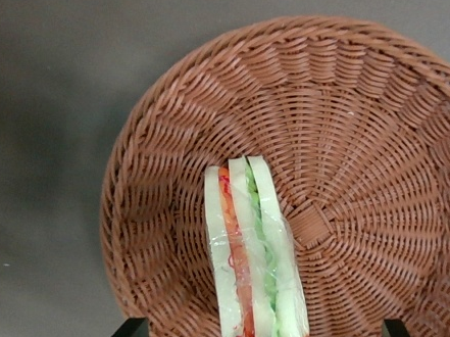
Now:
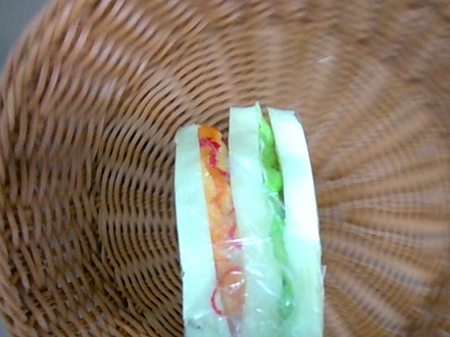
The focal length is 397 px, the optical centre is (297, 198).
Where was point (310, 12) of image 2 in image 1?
[337, 80]
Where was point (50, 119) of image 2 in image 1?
[150, 157]
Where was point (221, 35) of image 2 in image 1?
[272, 93]
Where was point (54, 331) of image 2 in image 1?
[151, 309]
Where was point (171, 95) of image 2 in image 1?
[234, 137]
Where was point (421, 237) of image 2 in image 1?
[416, 243]
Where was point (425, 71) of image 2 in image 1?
[421, 125]
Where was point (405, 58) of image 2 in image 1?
[407, 115]
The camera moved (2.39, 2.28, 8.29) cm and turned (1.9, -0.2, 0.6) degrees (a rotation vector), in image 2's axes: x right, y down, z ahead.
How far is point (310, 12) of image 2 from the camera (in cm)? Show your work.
Match in image 1: (337, 80)
Lens distortion: small
Without the rotation = (337, 80) rotated by (-1.9, 0.2, -0.6) degrees = (337, 94)
Parallax in y = 94 - 12 = 82 px
Pixels from centre = 94 - 198 = -104 px
Depth = (focal length × move down - pixels from centre × move ahead) / parallax = (397 × 2.28 - (-104) × 8.29) / 82 = (905.16 - (-862.16)) / 82 = 1767.32 / 82 = 21.6 cm
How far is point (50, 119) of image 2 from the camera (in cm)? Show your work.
Match in image 1: (150, 157)
Lens distortion: small
Without the rotation = (150, 157) rotated by (-1.9, 0.2, -0.6) degrees = (152, 172)
Parallax in x = 152 - 50 = 102 px
Pixels from centre = 152 - 297 = -145 px
Depth = (focal length × move right - pixels from centre × move ahead) / parallax = (397 × 2.39 - (-145) × 8.29) / 102 = (948.83 - (-1202.05)) / 102 = 2150.88 / 102 = 21.1 cm
